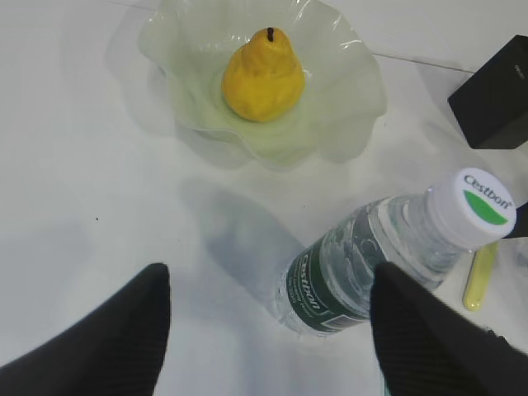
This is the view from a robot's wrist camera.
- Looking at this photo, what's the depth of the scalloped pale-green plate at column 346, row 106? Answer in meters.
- about 0.400 meters
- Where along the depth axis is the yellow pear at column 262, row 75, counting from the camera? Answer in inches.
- about 12.9 inches
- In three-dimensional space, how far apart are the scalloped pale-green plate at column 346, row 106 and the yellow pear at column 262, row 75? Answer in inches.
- about 4.3 inches
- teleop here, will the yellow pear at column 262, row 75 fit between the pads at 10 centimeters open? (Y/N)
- Y
